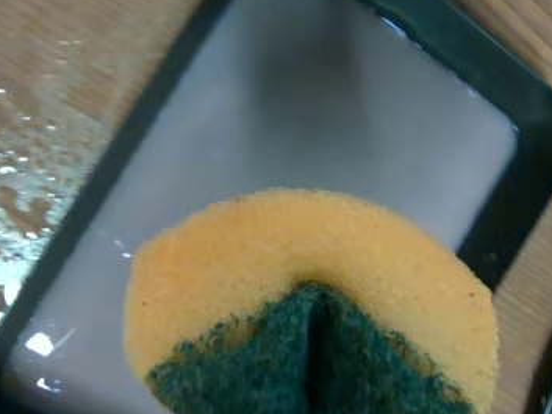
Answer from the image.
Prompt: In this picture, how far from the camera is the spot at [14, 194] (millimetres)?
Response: 237 mm

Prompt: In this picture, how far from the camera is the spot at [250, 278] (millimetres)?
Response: 79 mm

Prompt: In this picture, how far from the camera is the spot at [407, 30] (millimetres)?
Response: 255 mm

